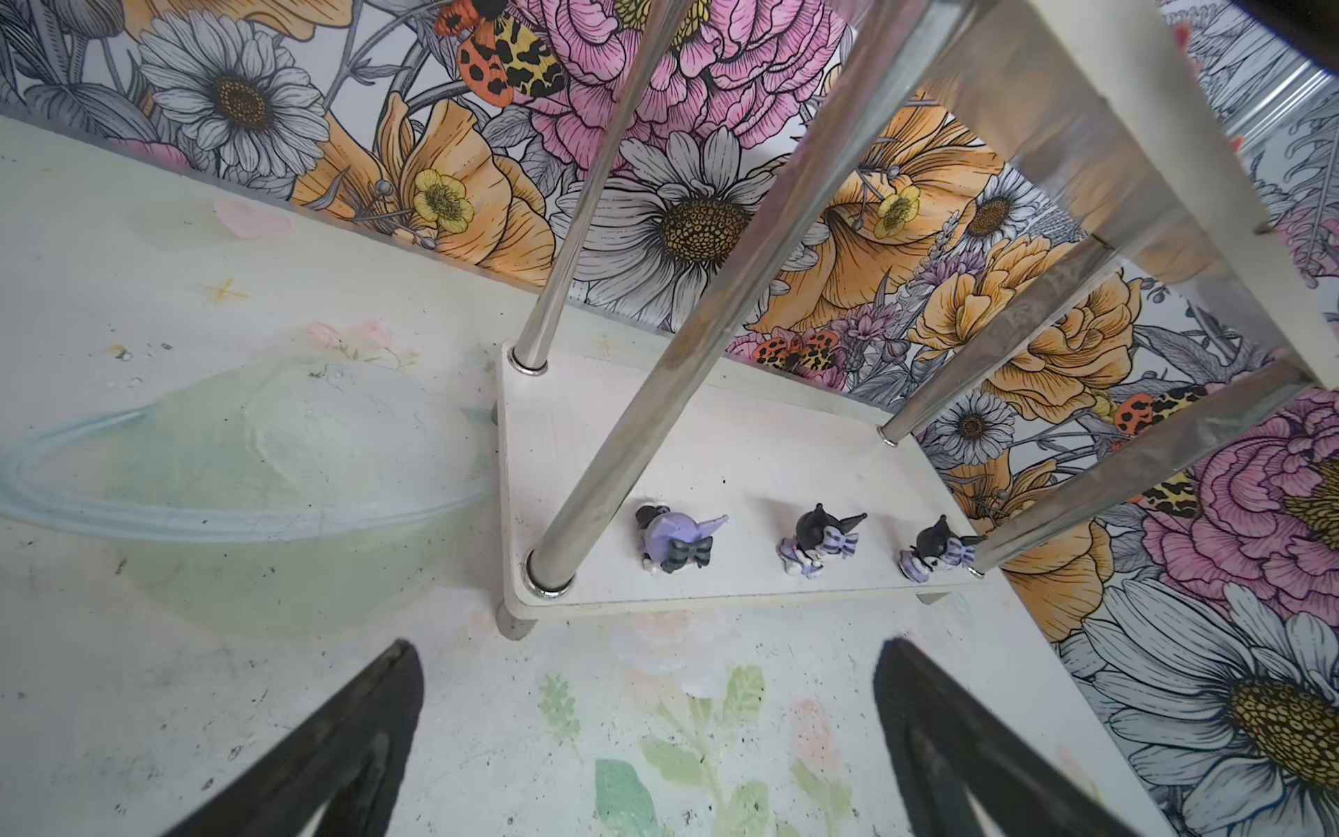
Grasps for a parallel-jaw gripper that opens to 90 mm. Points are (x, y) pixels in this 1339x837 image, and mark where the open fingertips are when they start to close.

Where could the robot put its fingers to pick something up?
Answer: [[612, 525], [727, 563]]

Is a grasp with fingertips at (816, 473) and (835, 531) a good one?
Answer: No

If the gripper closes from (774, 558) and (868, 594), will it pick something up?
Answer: No

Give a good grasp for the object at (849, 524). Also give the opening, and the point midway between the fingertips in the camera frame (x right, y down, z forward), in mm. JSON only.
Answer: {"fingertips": [[804, 509], [826, 577]], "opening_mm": 52, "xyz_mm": [119, 95, 345]}

